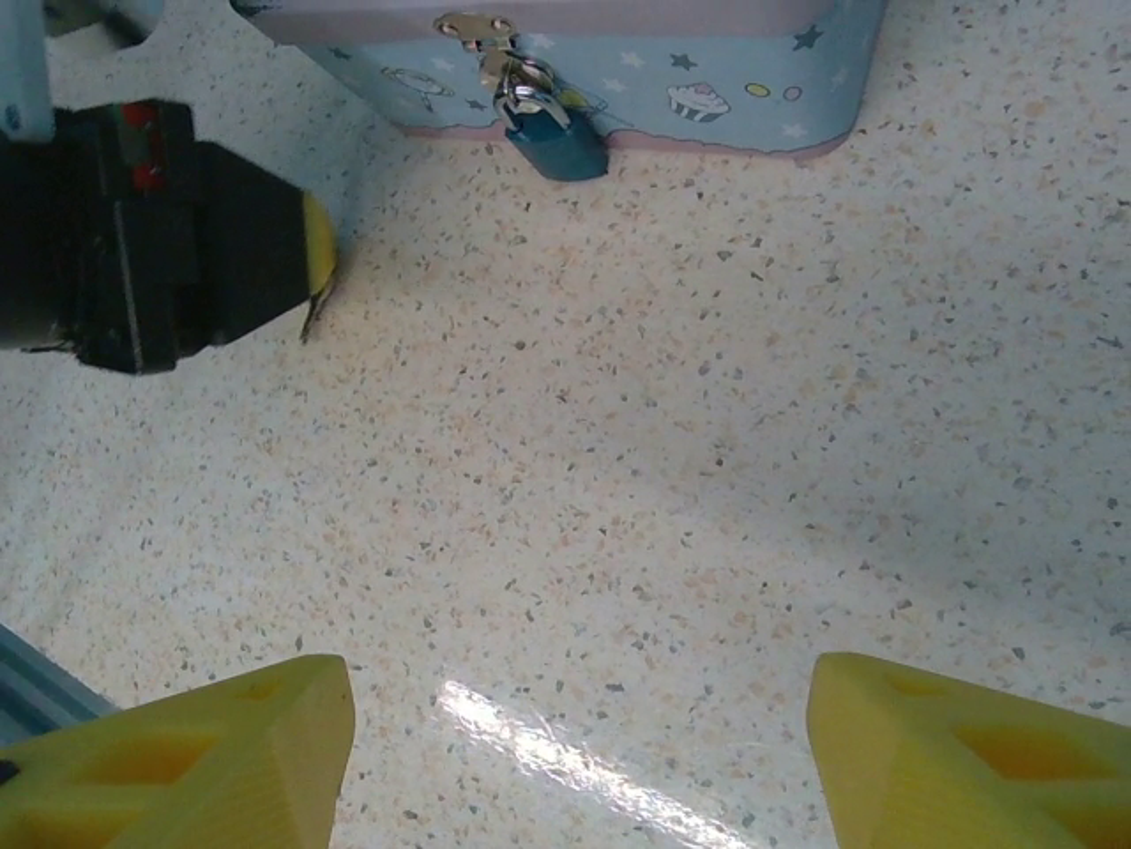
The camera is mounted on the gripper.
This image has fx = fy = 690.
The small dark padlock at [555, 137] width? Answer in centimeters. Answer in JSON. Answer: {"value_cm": 2.1}
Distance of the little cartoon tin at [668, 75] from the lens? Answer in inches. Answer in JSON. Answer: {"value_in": 6.8}
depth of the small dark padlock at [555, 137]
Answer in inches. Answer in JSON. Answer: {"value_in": 8.0}
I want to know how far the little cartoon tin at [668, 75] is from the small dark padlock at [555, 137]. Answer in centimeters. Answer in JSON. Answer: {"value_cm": 4.2}
